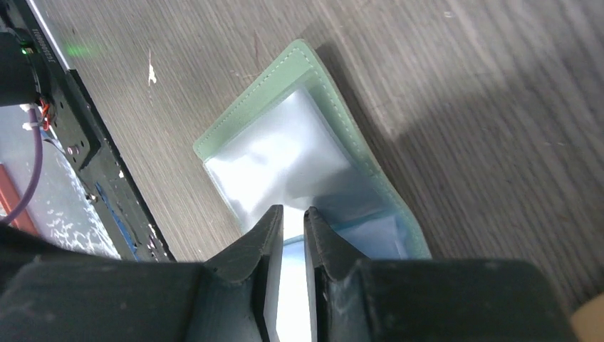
Seen from the camera, the point at 586,270 lies at a depth of 0.09 m.
The camera sees the point at 438,55 at a depth of 0.10 m.
Depth-wise, of the point at 207,237 and the point at 105,197, the nearer is the point at 207,237.
